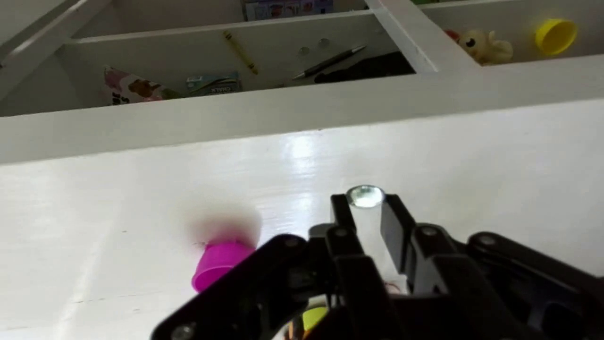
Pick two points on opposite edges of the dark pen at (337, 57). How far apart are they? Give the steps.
Real size ~ 13.2 cm
Opposite edges: (295, 79), (363, 45)
Size in the image = sqrt((363 - 295)**2 + (79 - 45)**2) = 76 px
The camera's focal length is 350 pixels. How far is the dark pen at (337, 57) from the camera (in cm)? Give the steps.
Distance from the camera = focal length * real size / size in the image = 350 * 13.2 / 76 = 60.8 cm
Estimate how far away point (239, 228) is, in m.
0.300
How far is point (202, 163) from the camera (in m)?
0.245
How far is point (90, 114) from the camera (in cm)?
26.4
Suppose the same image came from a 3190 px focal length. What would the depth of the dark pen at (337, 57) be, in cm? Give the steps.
Distance from the camera = focal length * real size / size in the image = 3190 * 13.2 / 76 = 554.1 cm
